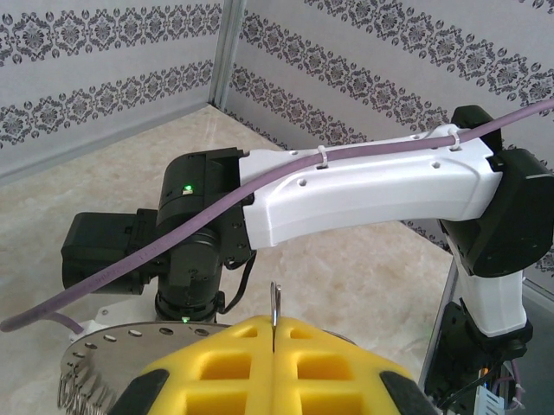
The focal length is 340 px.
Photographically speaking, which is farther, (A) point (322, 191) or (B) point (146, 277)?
(B) point (146, 277)

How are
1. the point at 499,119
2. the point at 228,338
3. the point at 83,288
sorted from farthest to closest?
1. the point at 499,119
2. the point at 83,288
3. the point at 228,338

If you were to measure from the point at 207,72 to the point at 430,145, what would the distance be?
0.786 metres

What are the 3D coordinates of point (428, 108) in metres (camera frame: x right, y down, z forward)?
(0.328, -0.212, 0.704)

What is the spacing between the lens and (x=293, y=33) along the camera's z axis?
0.783 m

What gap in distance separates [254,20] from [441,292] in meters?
0.741

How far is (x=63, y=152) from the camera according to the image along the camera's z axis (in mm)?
654

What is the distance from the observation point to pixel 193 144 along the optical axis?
0.775m

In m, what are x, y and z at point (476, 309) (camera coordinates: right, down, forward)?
(0.241, 0.117, 0.395)

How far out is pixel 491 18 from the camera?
0.584 metres

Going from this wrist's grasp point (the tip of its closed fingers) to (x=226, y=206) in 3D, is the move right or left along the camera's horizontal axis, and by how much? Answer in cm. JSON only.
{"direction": "left", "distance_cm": 3.0}

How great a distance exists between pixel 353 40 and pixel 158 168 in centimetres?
49.0

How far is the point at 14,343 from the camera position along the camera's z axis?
1.310 ft

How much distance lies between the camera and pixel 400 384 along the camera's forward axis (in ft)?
0.199

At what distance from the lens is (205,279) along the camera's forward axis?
0.266 m

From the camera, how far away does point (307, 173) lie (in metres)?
0.236

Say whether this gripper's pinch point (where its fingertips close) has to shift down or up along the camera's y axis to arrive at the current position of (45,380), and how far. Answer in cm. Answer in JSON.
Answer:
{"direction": "down", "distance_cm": 15.9}

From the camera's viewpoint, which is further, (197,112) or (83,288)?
(197,112)

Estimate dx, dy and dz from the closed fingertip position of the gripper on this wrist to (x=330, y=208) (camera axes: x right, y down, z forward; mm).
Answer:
(41, -35, 148)

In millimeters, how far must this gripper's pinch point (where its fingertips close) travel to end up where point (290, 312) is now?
458

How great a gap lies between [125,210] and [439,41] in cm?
65.7

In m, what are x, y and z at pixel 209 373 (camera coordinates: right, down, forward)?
(-0.013, 0.035, 0.073)

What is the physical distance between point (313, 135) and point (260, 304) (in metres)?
0.505

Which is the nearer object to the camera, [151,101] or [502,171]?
[502,171]

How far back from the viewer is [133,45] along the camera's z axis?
0.668m

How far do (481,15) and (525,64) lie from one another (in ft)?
0.373

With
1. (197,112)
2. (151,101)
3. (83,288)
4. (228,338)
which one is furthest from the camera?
(197,112)
